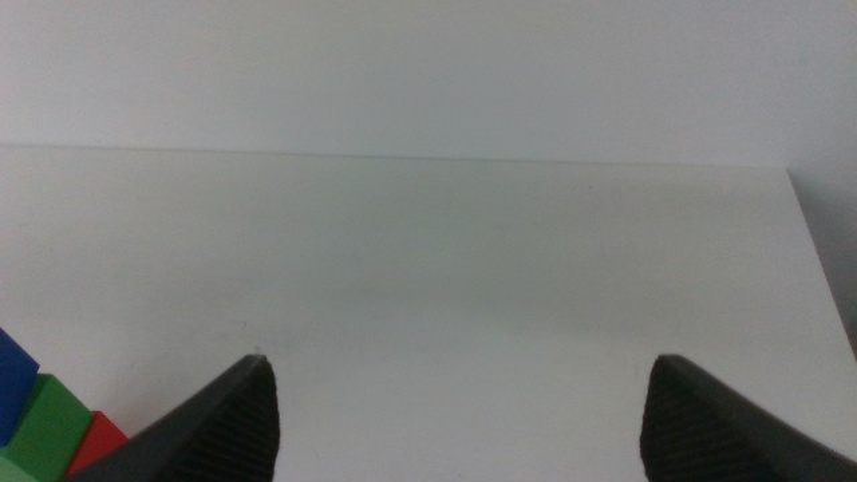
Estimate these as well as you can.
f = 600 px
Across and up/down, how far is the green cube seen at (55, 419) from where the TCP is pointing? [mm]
Aiming the tool tip at the green cube seen at (55, 419) without moving forward requires 224 mm left and 149 mm down.
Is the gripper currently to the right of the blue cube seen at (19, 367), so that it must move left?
yes
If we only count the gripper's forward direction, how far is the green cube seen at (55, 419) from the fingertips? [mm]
Depth-wise, along the approach, the green cube seen at (55, 419) lies in front of the fingers by 193 mm.
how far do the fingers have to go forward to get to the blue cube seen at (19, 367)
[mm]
The fingertips would draw even with the blue cube seen at (19, 367) after a forward move of 189 mm.
